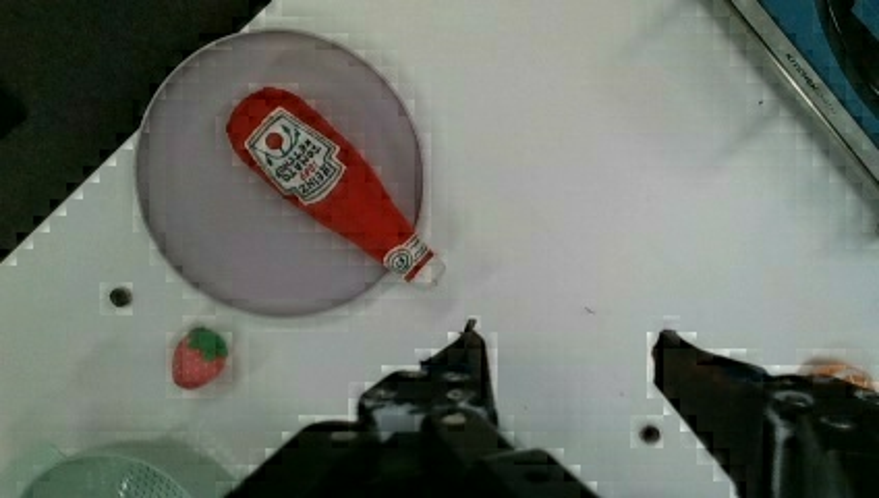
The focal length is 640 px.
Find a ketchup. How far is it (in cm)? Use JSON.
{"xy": [330, 185], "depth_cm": 49.6}
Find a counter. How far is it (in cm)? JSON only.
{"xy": [622, 187], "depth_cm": 55.2}
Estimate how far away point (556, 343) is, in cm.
54.5
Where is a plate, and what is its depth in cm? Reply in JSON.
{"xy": [208, 258], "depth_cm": 53.8}
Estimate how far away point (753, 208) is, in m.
0.557
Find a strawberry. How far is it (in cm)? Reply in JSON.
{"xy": [197, 355], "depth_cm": 52.6}
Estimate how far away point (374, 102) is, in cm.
53.8
